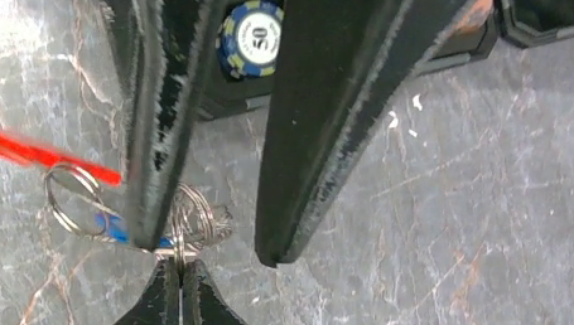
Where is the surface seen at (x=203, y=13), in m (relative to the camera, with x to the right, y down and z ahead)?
(-0.012, -0.020, 0.075)

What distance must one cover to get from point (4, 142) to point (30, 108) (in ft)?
0.08

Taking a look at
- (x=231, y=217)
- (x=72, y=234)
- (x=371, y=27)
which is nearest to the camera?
(x=371, y=27)

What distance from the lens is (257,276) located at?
355 mm

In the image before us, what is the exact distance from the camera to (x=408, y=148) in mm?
410

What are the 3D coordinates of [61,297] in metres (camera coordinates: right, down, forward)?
(-0.131, 0.079, 0.296)

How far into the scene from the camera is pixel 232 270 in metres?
0.35

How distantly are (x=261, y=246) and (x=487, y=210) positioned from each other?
36.9 cm

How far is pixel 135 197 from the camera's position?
0.09 m

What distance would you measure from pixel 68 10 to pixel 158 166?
0.26m

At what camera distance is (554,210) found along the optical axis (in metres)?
0.47

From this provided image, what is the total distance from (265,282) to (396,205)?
0.11 meters

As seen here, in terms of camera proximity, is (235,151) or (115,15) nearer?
(115,15)

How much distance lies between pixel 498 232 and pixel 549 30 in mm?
152

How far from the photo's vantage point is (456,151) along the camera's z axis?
430mm

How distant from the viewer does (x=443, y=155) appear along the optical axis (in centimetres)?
42.4

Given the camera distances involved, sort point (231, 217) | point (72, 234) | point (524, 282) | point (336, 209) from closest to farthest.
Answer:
point (72, 234) → point (231, 217) → point (336, 209) → point (524, 282)

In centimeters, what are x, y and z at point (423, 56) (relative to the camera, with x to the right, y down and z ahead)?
(2.0, -1.6, 8.8)

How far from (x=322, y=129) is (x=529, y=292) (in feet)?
1.40

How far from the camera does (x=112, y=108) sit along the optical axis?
0.31 m

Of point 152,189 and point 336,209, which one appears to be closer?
point 152,189

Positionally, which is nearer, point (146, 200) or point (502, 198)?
point (146, 200)

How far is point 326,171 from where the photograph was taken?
0.10 metres
